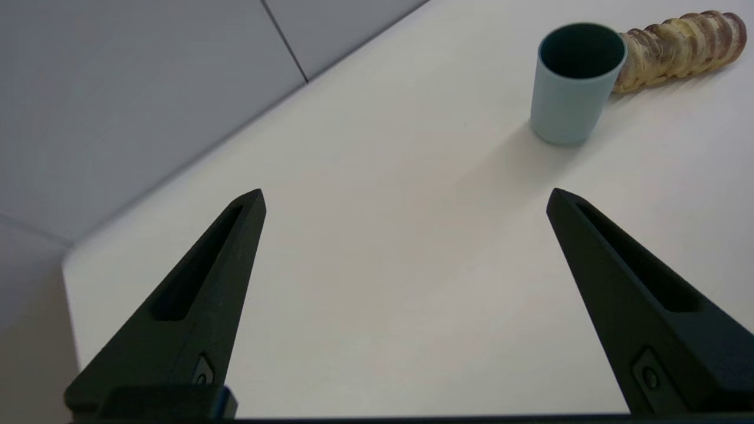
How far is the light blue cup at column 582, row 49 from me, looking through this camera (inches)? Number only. 14.4
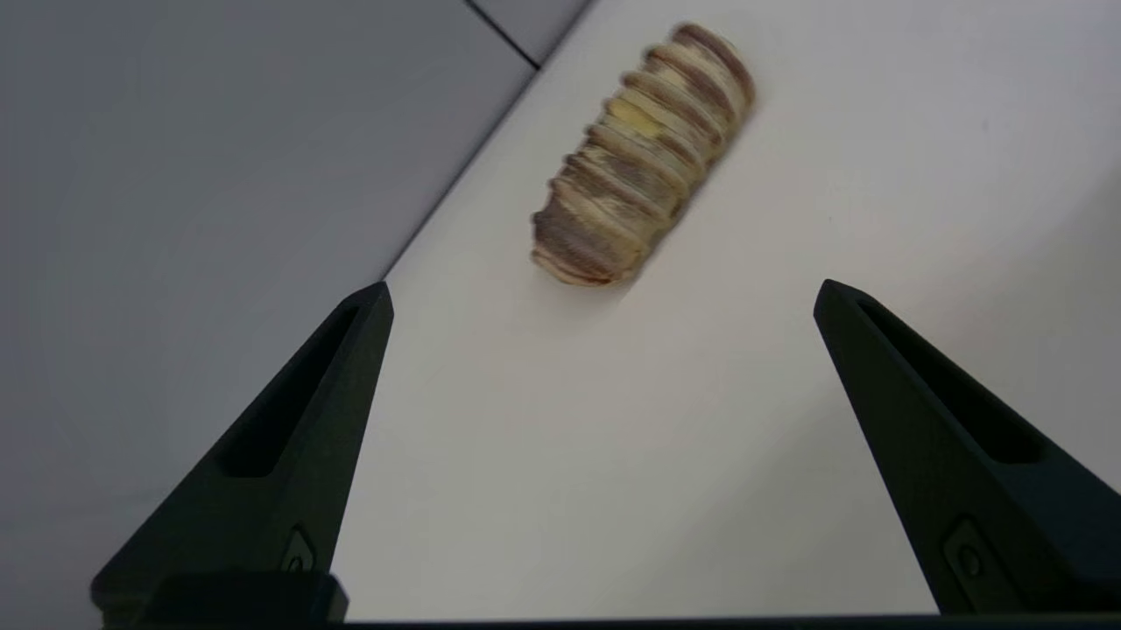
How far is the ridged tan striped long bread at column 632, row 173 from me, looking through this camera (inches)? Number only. 11.2
